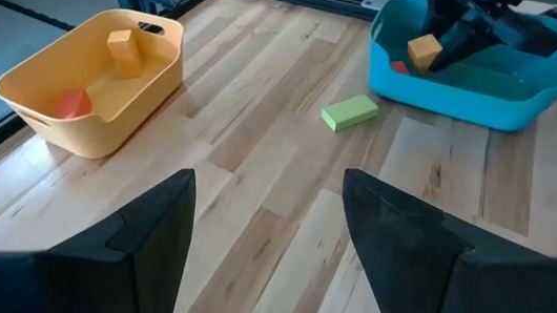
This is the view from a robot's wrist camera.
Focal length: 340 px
Q1. How far is it, along the gripper's heading, from the fingertips to the red block located at [75, 106]? Tell me briefly.
A1. About 29.6 cm along the axis.

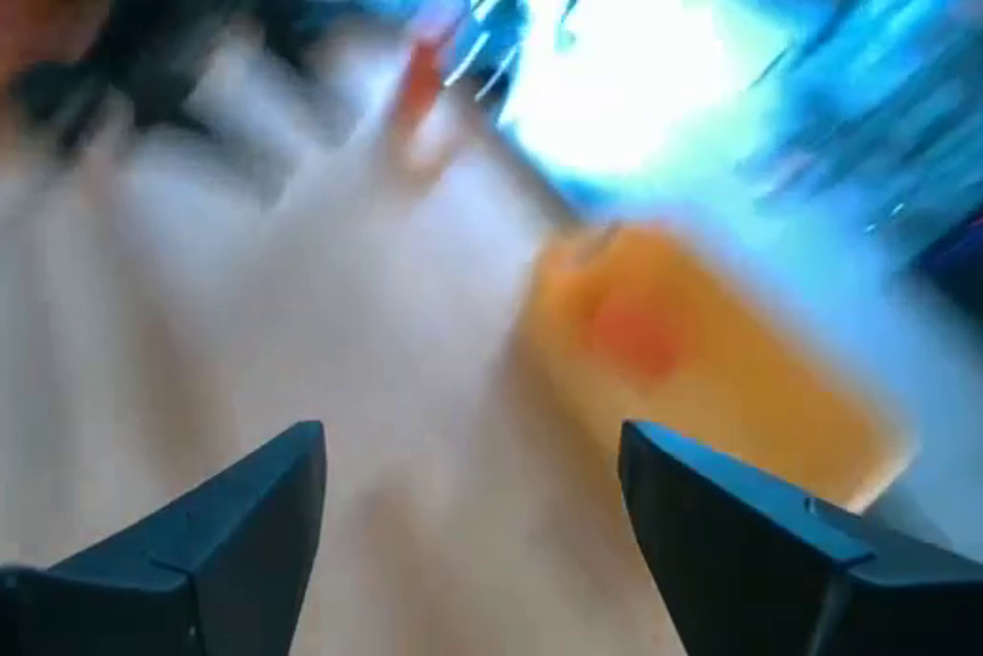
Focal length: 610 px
Q2. How far is it, along the gripper's heading, from the fingertips to the yellow tray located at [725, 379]? Tell me briefly.
A2. About 26.1 cm along the axis.

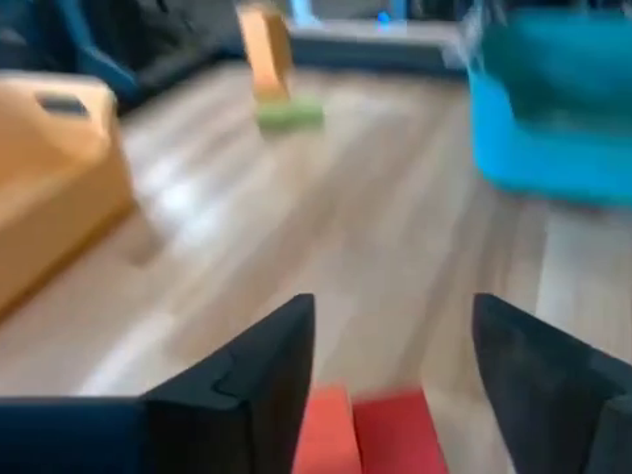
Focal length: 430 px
Q3. How far is it, along the gripper's heading, from the fingertips to the orange block located at [328, 453]? Tell me briefly.
A3. About 1.3 cm along the axis.

